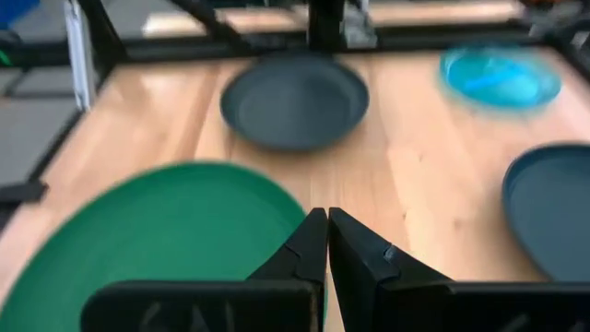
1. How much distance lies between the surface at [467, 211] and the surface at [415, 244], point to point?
7.1 centimetres
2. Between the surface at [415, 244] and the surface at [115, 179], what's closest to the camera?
The surface at [415, 244]
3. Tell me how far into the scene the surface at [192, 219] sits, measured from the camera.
30.1 centimetres
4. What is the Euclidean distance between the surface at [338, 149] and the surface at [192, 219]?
18.3 centimetres
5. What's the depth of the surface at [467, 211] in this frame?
30.0 centimetres
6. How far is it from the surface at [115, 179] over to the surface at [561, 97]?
58.8 centimetres
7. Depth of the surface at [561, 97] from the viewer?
40.4 centimetres
